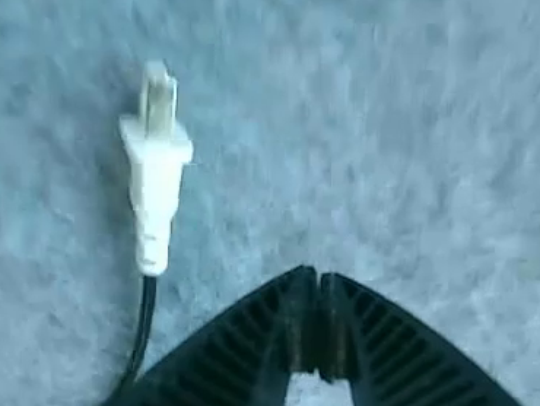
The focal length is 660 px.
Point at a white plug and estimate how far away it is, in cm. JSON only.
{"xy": [158, 145], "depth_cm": 17.0}
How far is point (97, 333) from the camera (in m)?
0.186
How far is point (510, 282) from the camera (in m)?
0.195
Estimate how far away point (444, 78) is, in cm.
17.9
